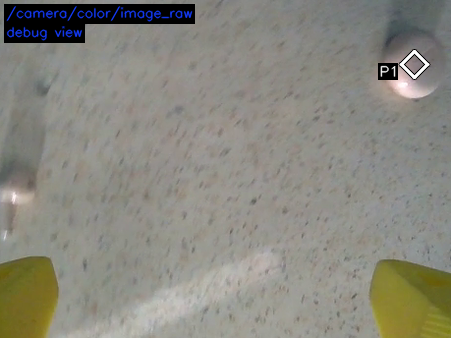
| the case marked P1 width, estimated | 2in |
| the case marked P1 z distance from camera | 10in |
